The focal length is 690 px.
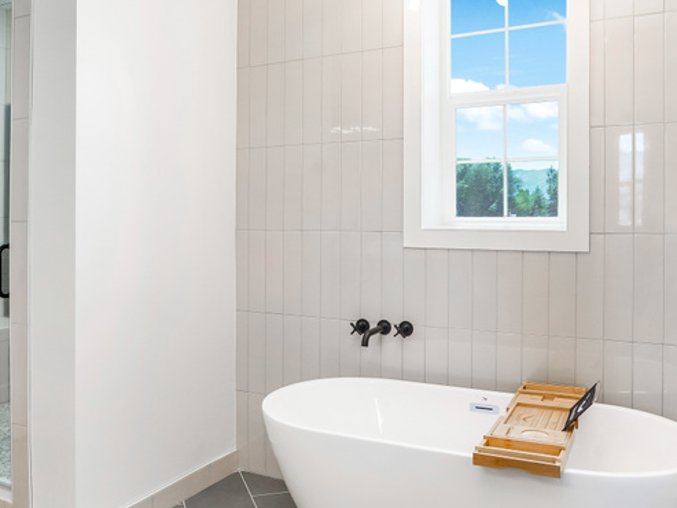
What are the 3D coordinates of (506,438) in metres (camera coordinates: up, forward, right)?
(-0.50, 1.93, 0.45)

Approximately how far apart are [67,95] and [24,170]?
0.34 m

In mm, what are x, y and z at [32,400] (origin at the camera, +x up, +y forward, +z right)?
(-523, 2474, -1105)

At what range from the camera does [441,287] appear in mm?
2758

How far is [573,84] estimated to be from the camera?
247cm

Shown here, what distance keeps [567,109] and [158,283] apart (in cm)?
168

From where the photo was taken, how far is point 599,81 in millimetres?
2444

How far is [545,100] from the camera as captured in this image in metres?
2.66

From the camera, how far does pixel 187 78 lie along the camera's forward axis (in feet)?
9.37

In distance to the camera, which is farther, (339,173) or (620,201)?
(339,173)

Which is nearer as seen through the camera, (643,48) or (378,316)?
(643,48)

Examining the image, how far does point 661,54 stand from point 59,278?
2.19 meters

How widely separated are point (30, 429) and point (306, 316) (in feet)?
3.85

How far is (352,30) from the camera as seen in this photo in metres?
2.87

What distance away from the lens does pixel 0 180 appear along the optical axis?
9.74ft

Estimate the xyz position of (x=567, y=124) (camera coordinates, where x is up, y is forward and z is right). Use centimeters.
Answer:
(47, 251, 82)

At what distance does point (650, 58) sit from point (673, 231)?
0.59 meters

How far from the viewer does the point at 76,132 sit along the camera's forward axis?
2326mm

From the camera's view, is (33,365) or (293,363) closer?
(33,365)

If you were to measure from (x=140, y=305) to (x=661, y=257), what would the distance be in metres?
1.88

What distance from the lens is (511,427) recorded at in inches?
81.7
